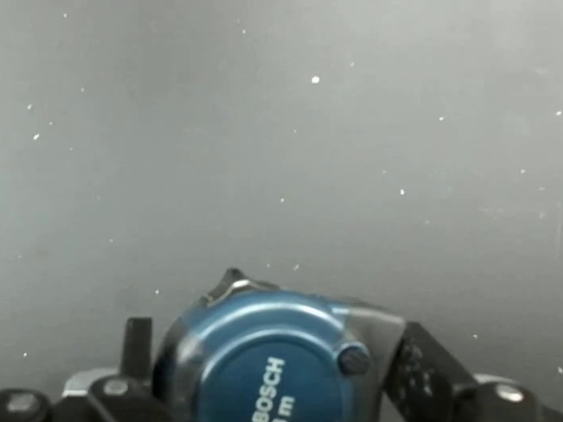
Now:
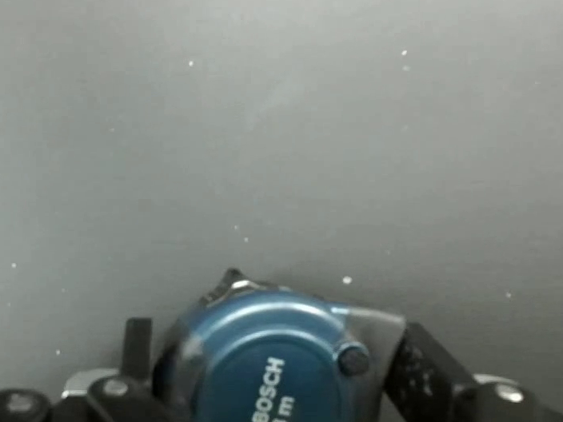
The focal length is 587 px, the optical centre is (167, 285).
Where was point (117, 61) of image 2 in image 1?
out of view
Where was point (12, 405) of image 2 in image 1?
on the gripper
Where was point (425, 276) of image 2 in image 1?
[377, 89]
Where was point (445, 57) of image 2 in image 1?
out of view
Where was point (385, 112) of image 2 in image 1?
out of view
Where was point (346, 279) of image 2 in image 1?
[315, 79]
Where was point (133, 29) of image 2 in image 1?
out of view
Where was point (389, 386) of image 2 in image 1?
on the gripper
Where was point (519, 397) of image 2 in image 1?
on the gripper
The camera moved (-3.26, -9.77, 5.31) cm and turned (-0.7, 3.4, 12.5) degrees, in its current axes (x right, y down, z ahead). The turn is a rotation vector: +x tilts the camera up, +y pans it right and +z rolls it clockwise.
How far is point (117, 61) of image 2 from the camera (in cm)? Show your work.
In image 1: out of view, so can't triangulate
Estimated depth ≈ 18.6 cm
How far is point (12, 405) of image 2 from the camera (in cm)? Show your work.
In image 1: it moves with the camera, so can't triangulate
Estimated depth ≈ 11.1 cm
